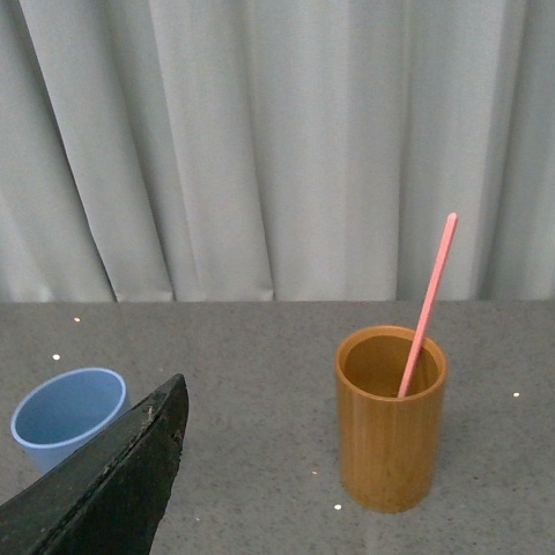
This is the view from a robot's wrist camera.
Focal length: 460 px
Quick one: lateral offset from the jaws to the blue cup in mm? left by 207 mm
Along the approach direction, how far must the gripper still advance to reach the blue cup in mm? 182 mm
